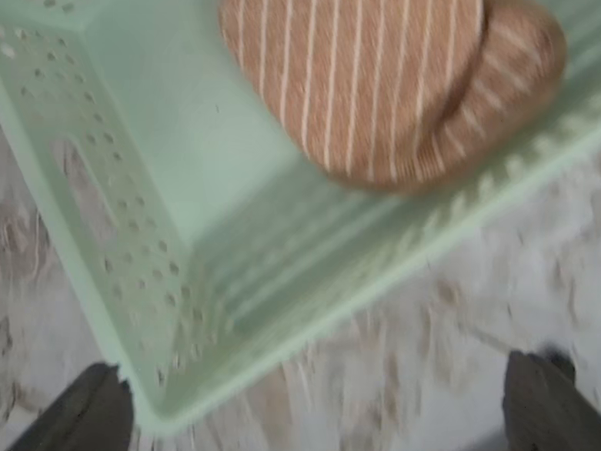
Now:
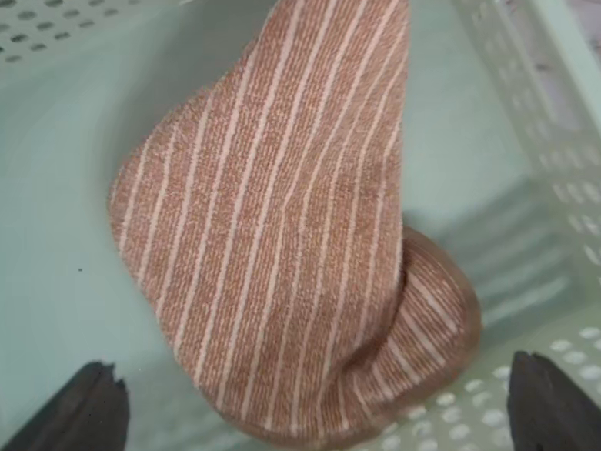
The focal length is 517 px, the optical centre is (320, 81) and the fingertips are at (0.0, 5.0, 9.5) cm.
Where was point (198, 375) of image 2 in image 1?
[305, 147]
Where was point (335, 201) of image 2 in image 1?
out of view
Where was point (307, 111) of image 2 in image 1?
out of view
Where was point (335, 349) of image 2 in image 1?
[424, 102]
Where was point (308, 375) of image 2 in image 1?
[401, 126]
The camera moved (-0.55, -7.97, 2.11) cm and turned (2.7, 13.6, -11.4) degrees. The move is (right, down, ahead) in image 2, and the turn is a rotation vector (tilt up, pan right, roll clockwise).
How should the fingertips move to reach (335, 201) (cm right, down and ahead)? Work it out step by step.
In image 1: out of view, so can't triangulate
Depth ~ 24.3 cm
Right of the camera ~ 0.7 cm
Down from the camera ~ 5.2 cm
From the fingertips = (right, down, depth) - fingertips = (0.7, 5.2, 24.3) - (0.0, 5.0, 9.5) = (0.7, 0.2, 14.8) cm
Would the fingertips close on that exact spot? no
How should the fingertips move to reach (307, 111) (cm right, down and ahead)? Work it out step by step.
In image 1: out of view, so can't triangulate
Depth ~ 23.5 cm
Right of the camera ~ -0.6 cm
Down from the camera ~ 1.2 cm
From the fingertips = (right, down, depth) - fingertips = (-0.6, 1.2, 23.5) - (0.0, 5.0, 9.5) = (-0.6, -3.8, 14.0) cm
Would the fingertips close on that exact spot? no
